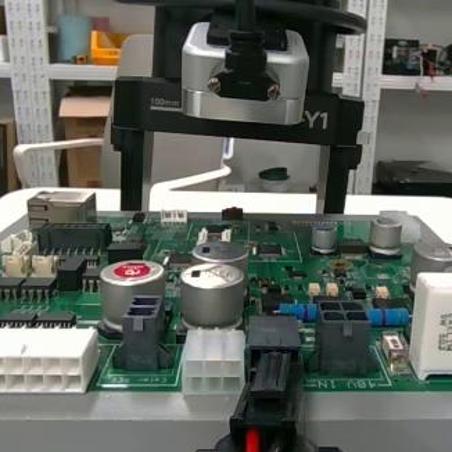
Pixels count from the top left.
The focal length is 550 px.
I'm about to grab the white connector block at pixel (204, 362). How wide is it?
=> ~1.5 centimetres
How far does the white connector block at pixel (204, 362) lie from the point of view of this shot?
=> ~12.7 centimetres
